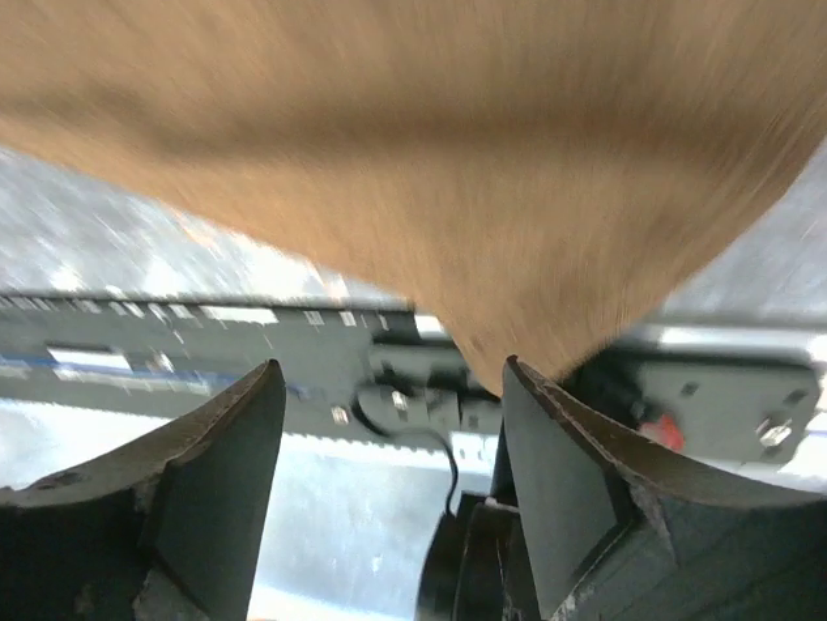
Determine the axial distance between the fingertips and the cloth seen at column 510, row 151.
0.088 m
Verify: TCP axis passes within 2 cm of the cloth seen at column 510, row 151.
no
